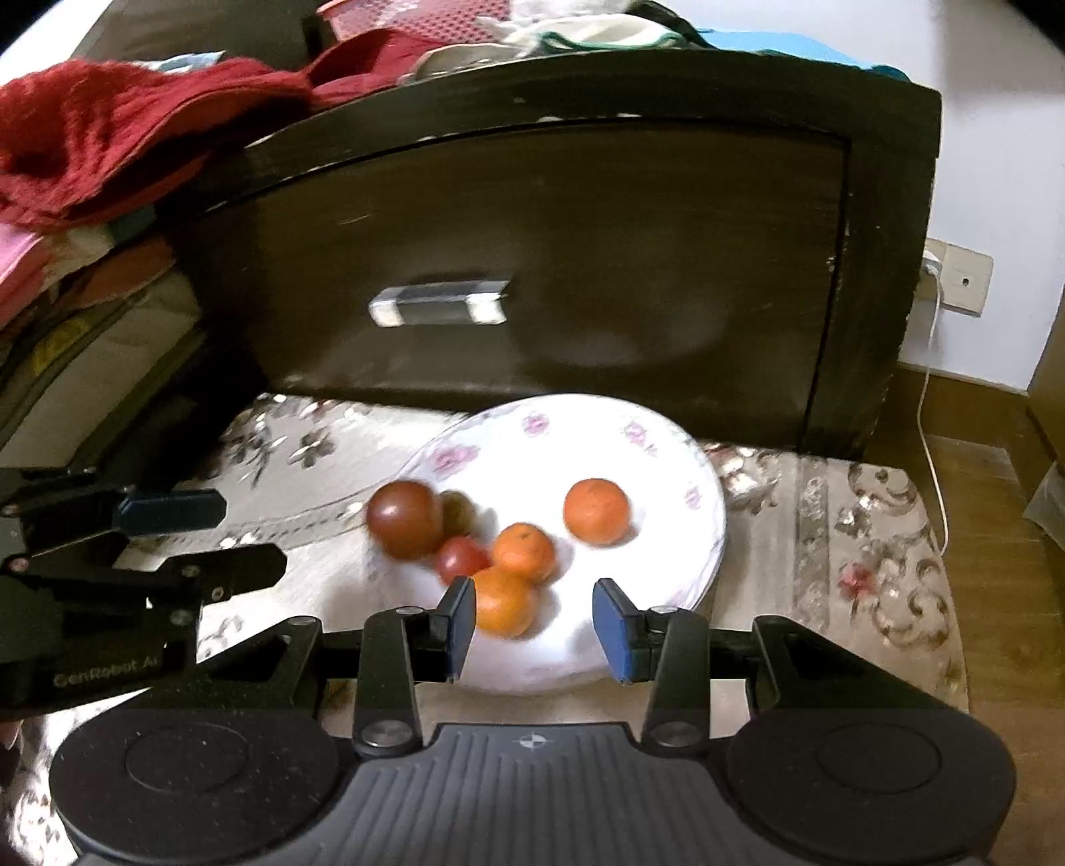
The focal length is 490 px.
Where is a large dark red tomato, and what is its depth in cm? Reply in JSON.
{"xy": [405, 515], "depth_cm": 22.8}
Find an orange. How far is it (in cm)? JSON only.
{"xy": [523, 548], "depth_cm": 23.0}
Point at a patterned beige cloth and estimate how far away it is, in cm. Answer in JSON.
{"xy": [830, 542], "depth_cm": 22.7}
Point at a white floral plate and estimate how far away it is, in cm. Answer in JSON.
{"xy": [516, 458], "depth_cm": 29.8}
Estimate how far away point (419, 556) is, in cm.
23.8
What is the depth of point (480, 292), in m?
0.265
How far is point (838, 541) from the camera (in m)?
0.227
